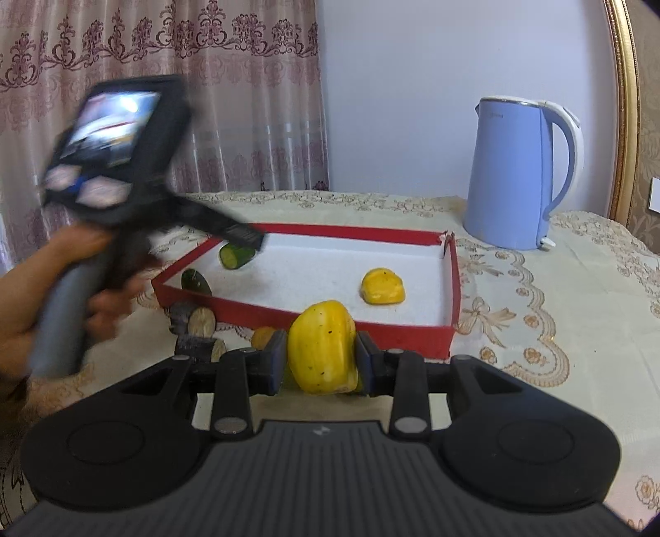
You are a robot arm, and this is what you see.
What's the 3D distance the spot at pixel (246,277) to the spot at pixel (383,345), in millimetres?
199 millimeters.
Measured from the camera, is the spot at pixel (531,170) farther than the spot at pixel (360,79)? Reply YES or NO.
NO.
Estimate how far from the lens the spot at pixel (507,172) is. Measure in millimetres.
378 millimeters.
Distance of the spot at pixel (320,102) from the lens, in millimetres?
1319 millimeters.
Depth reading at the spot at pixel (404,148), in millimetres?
1193 millimeters.
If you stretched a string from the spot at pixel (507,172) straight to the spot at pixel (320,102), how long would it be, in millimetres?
1166 millimeters.
